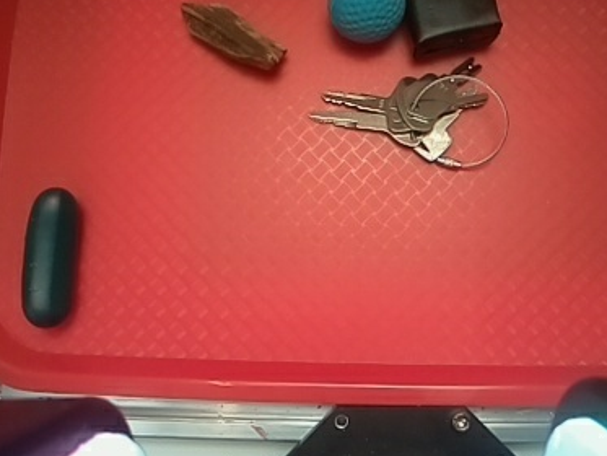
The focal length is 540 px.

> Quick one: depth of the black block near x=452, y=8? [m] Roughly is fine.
0.28 metres.
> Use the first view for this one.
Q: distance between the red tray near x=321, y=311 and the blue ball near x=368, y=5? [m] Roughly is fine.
0.16 metres.
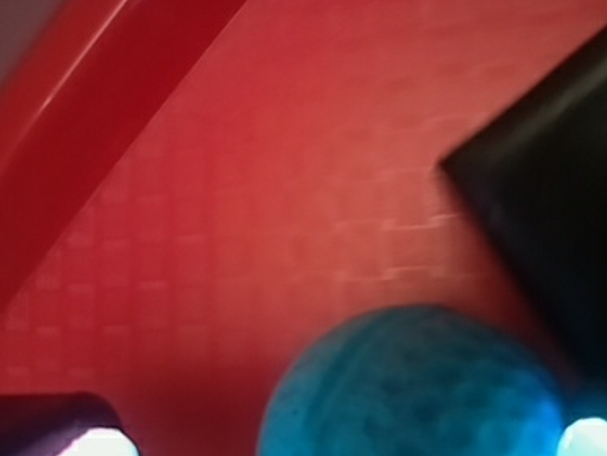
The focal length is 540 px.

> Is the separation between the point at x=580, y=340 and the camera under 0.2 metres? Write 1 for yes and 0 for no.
1
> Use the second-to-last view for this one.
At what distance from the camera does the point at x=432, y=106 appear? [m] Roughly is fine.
0.29 metres.
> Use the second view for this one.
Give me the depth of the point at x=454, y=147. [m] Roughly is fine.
0.08 metres.
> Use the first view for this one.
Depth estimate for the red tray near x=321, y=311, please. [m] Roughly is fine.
0.28 metres.
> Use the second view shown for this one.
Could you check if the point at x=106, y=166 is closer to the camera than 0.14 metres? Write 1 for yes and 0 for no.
1
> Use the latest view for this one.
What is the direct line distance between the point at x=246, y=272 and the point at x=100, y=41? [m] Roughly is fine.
0.05 metres.
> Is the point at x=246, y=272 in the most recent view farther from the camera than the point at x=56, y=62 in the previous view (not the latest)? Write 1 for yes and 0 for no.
0
